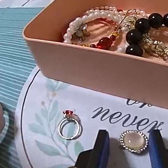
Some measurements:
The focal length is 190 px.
the point at 100,103 depth from viewpoint = 151 mm
the point at 154,63 depth (from camera) = 105 mm
the point at 113,103 z-depth = 148 mm
distance from camera to the point at 44,54 = 150 mm
the point at 44,54 ↔ the point at 79,9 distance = 96 mm
the point at 146,9 distance from lens = 210 mm
